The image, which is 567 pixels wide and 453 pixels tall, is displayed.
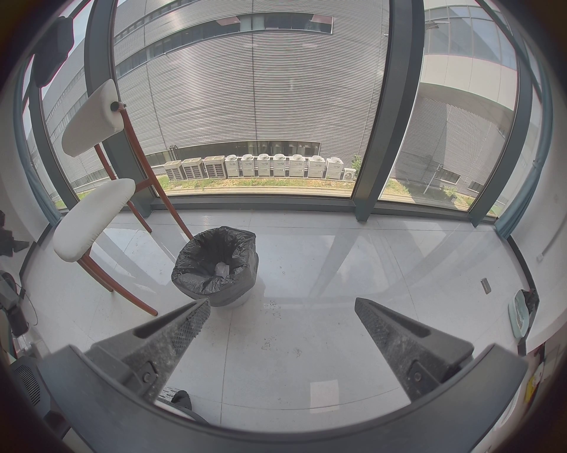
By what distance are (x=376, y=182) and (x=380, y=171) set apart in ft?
0.22

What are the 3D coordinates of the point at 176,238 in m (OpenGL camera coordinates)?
(-0.608, -0.065, -0.774)

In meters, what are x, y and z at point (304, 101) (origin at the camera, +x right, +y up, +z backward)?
(0.102, 0.590, -0.590)

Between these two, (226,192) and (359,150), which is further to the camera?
(226,192)

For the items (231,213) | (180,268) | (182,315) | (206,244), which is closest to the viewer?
(182,315)

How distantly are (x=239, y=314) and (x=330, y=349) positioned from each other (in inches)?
14.31

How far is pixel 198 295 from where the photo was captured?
0.36 metres

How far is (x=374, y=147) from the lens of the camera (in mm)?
660

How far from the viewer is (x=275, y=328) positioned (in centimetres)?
50.3

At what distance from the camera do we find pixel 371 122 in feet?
2.06

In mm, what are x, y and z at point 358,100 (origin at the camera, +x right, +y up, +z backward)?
(365, 611, -559)

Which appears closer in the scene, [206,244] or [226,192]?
[206,244]

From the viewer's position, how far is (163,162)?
0.78 metres

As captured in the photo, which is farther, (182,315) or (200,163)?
(200,163)

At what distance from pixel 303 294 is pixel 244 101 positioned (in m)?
0.91

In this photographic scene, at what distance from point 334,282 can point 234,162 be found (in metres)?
0.81

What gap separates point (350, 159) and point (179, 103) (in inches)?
38.52

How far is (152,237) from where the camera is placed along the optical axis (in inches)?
30.28

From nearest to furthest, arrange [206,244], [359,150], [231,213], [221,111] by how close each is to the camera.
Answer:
[206,244], [221,111], [359,150], [231,213]

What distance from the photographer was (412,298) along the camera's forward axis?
1.817ft

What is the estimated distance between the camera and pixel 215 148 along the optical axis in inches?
29.60

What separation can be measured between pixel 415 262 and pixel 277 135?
3.363ft

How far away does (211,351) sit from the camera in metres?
0.43
